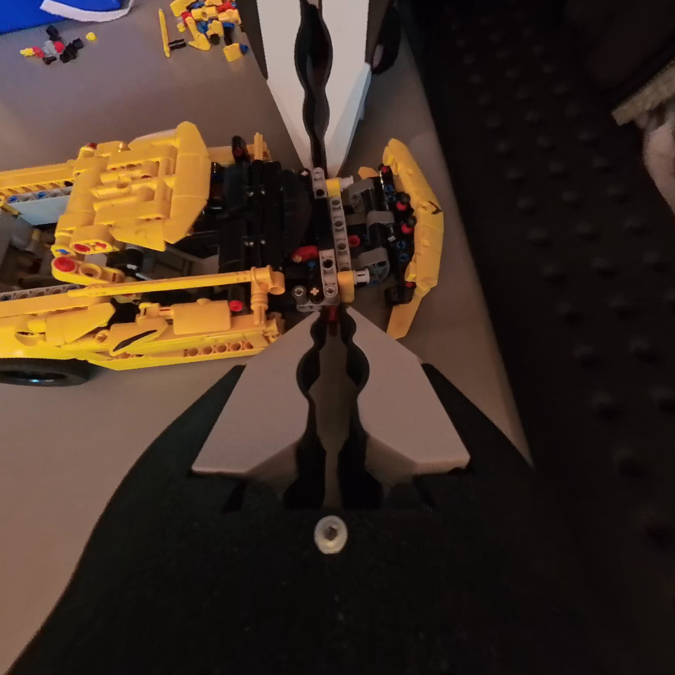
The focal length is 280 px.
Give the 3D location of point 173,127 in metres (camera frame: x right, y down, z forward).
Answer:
(-0.140, -0.179, 0.241)

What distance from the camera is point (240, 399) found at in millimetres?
82

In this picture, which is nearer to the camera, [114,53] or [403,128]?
[403,128]

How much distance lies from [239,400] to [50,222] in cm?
18.5

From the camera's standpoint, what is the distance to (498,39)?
0.669 feet

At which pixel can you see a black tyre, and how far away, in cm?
(40, 376), 14.8 cm

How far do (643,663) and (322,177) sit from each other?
239mm

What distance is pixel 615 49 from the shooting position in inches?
7.07

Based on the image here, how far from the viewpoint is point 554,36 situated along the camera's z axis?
199mm

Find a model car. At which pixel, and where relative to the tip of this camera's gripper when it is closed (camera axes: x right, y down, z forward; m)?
(153, 263), offset (-0.087, -0.021, -0.019)

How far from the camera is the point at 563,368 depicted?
12.6 centimetres

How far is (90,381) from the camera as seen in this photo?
0.554 feet

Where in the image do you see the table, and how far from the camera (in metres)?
(91, 456), 0.154 metres

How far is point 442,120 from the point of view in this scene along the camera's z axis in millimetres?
198

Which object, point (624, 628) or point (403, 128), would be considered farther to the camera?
point (403, 128)

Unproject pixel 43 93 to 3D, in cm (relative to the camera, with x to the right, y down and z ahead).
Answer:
(-28.8, -23.9, 27.8)

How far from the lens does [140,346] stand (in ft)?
0.424

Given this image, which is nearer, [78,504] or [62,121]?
[78,504]

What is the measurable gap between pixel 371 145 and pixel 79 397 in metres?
0.254

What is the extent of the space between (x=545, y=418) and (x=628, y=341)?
0.050m
